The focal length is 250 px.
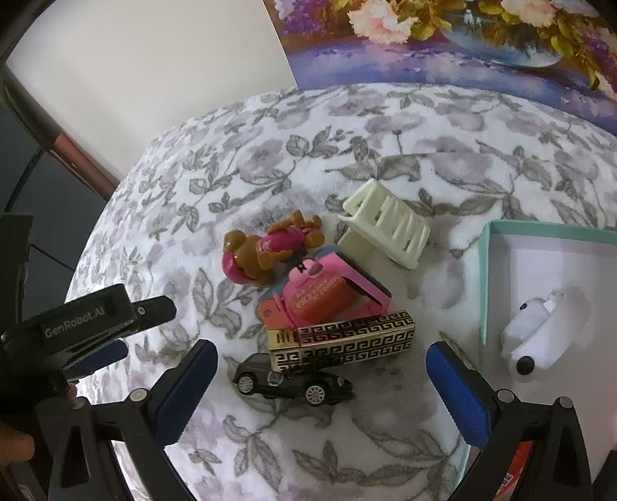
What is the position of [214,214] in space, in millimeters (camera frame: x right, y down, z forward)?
(-103, -40, 261)

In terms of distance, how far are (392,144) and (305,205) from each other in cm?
10.3

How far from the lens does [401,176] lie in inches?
7.52

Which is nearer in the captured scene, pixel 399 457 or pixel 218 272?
pixel 399 457

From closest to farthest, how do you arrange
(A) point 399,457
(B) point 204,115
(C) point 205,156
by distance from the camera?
(A) point 399,457 → (C) point 205,156 → (B) point 204,115

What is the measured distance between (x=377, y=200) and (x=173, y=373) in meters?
0.128

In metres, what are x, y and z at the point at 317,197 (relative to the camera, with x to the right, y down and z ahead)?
(0.008, -0.044, 0.209)

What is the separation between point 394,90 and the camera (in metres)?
0.264

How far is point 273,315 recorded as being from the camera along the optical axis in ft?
0.506

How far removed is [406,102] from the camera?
0.243 m

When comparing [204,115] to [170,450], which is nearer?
[170,450]

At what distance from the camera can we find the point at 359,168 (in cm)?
19.7

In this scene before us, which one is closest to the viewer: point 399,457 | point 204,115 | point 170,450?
point 399,457

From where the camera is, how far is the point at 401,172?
0.188 metres

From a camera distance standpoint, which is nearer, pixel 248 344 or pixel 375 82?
pixel 248 344

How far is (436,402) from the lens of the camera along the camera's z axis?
0.365 ft

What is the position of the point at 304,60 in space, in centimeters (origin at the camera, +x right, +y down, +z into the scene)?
(-1.0, -28.3, 29.7)

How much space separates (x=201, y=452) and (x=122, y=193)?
0.561 meters

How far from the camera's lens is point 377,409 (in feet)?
0.401

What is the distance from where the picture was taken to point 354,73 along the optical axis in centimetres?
28.8

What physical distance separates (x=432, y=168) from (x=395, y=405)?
17.5 centimetres

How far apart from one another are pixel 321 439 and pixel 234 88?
538mm

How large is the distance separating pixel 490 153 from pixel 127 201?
58.8 centimetres
